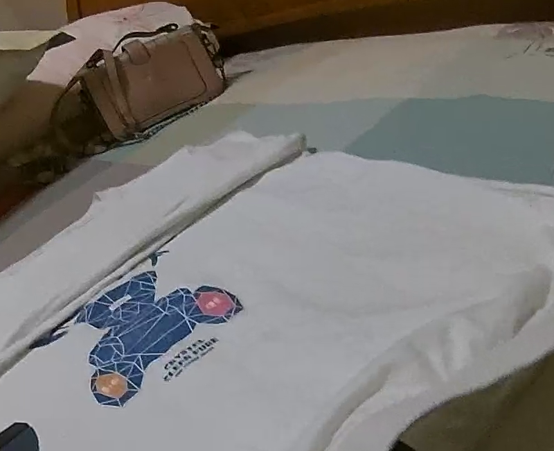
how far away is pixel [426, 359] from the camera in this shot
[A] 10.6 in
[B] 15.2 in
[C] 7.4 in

C

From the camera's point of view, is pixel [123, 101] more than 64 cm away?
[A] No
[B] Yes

B

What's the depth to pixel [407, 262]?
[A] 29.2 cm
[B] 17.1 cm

A

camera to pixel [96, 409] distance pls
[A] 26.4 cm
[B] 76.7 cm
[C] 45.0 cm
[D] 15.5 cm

A

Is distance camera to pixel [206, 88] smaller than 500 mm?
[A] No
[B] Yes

A

